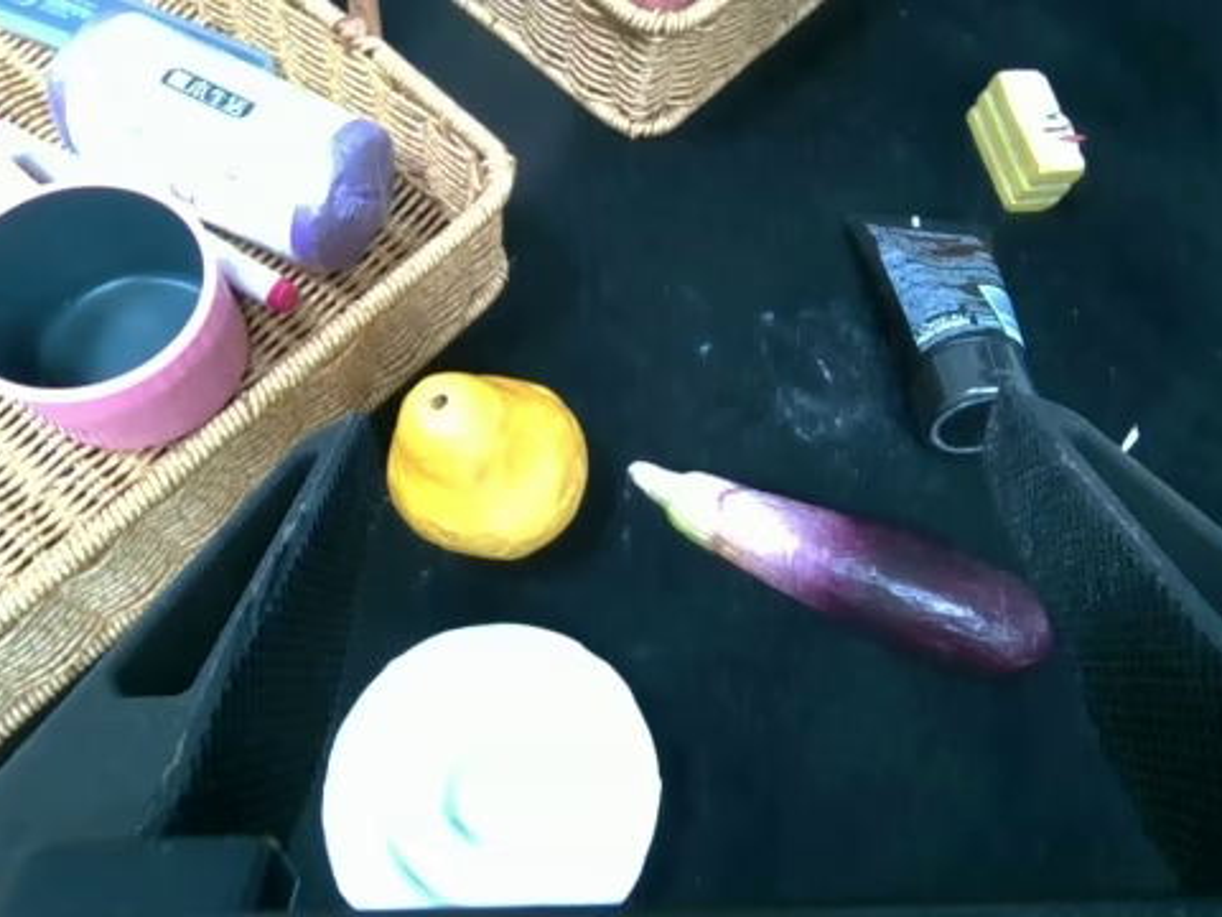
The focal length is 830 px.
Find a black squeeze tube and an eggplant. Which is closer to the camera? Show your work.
Black squeeze tube: at (950, 314), depth ≈ 35.2 cm
Eggplant: at (882, 576), depth ≈ 30.5 cm
Compare the depths: 30.5 < 35.2
Closer: eggplant
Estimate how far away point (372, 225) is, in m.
0.343
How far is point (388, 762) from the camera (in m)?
0.260
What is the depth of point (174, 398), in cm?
28.5
